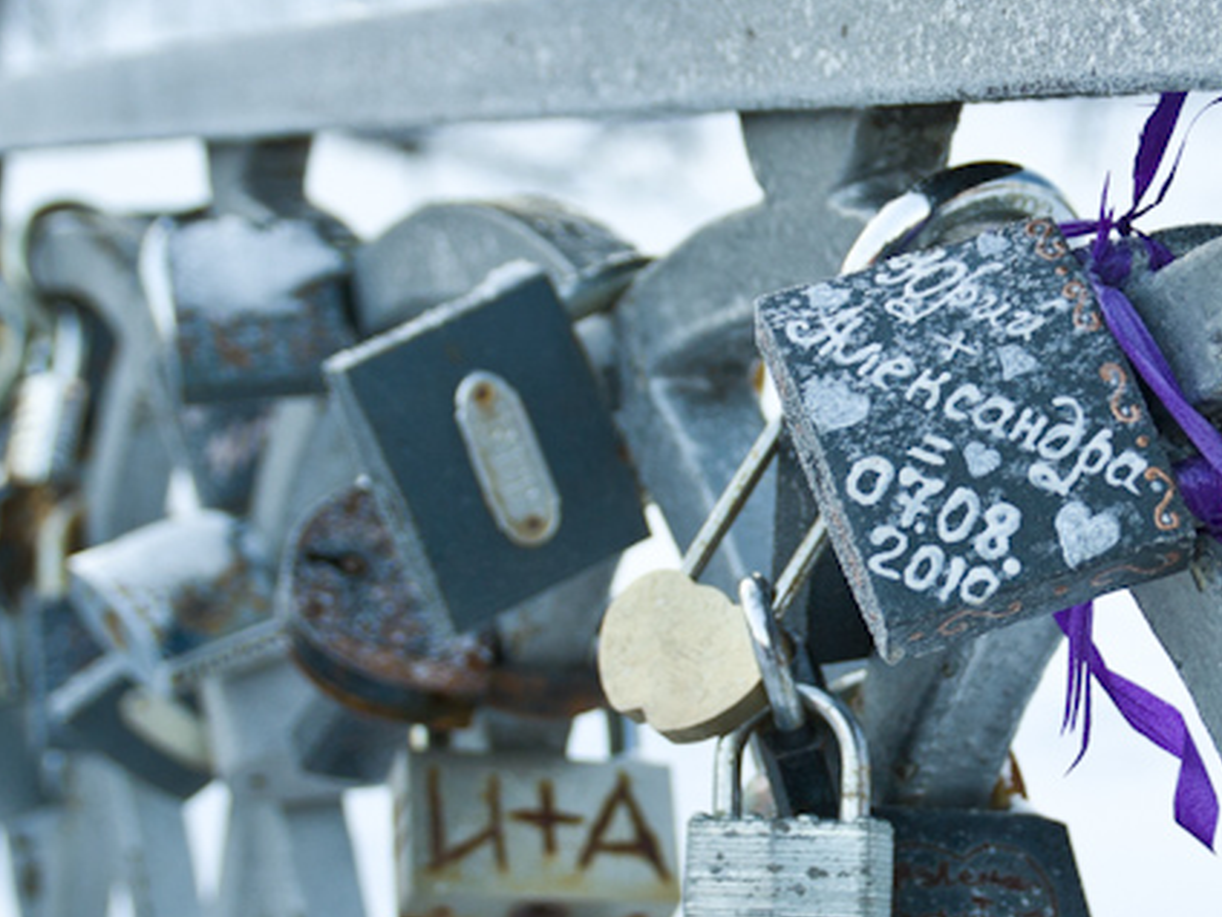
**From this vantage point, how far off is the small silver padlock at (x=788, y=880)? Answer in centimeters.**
52.6 centimeters.

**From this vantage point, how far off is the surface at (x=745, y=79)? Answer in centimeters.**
60.7 centimeters.

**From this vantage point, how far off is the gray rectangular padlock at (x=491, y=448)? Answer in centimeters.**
66.6 centimeters.

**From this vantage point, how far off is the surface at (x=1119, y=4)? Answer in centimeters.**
48.9 centimeters.

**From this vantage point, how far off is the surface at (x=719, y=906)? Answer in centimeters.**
53.0 centimeters.

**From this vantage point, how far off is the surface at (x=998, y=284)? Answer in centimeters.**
50.5 centimeters.

